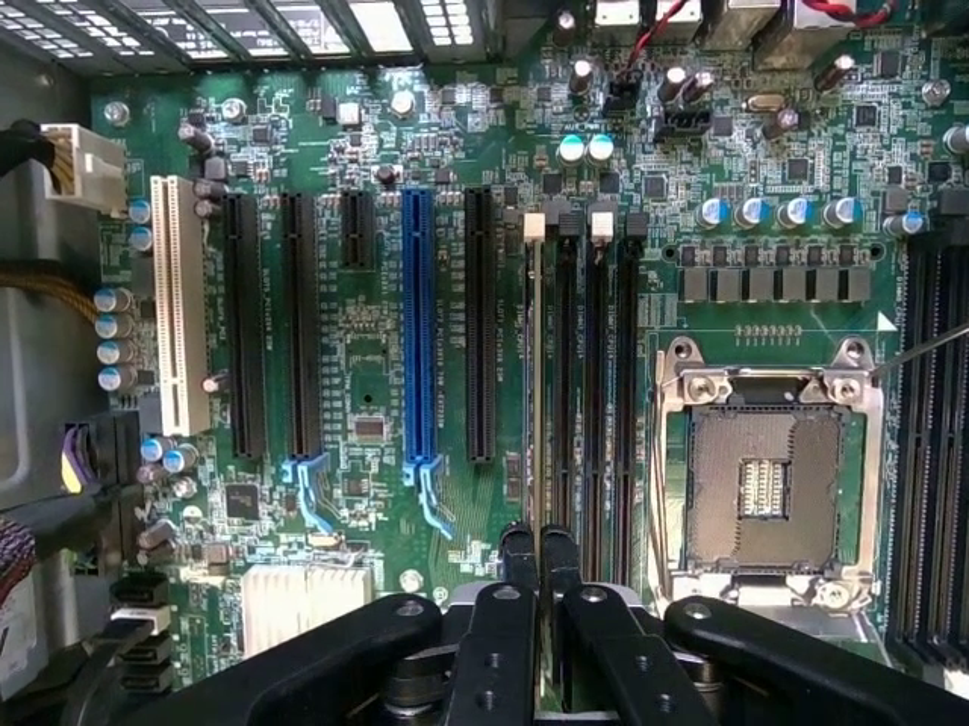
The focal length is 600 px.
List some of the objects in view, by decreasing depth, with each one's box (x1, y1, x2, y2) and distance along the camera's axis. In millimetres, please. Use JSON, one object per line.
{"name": "black expansion slot", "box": [223, 194, 266, 458], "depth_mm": 203}
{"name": "black memory slot", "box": [280, 194, 322, 458], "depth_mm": 201}
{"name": "black expansion slot", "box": [887, 242, 969, 667], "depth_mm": 200}
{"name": "blue expansion slot", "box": [401, 189, 451, 538], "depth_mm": 200}
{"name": "black memory slot", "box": [551, 237, 578, 531], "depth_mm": 199}
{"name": "black expansion slot", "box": [341, 191, 375, 269], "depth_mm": 199}
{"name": "black expansion slot", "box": [465, 188, 497, 463], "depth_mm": 198}
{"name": "green computer motherboard", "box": [92, 24, 969, 685], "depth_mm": 198}
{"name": "black memory slot", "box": [581, 245, 609, 582], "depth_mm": 196}
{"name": "black memory slot", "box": [612, 239, 642, 585], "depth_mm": 195}
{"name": "white expansion slot", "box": [151, 175, 210, 436], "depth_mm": 192}
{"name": "white power connector", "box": [41, 124, 127, 218], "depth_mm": 190}

